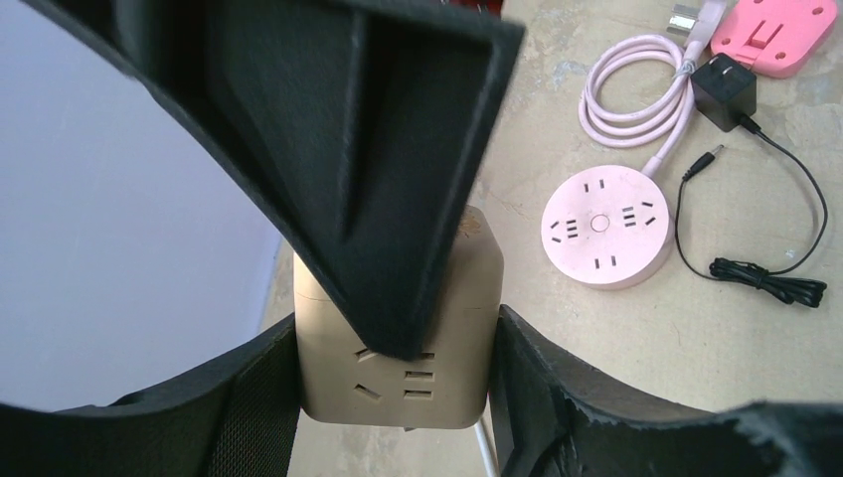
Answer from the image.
In a nearest-first ordering of the tan cube socket at column 373, row 390 and the pink plug at column 770, row 32 by distance from the camera, would placing the pink plug at column 770, row 32 first be correct or wrong?
=> Wrong
Considering only the pink plug at column 770, row 32 and the tan cube socket at column 373, row 390, is the pink plug at column 770, row 32 in the foreground or the background?
=> The background
To slide the tan cube socket at column 373, row 390 horizontally in the image until it touches the pink plug at column 770, row 32, which way does the tan cube socket at column 373, row 390 move, right or left?
=> Right
In 'from the camera, the pink plug at column 770, row 32 is on the ___ of the tan cube socket at column 373, row 390', which option is correct, left or right?
=> Right
With y growing downward, would a filter keeping objects whose y is greater than the y of the tan cube socket at column 373, row 390 keep the pink plug at column 770, row 32?
=> No
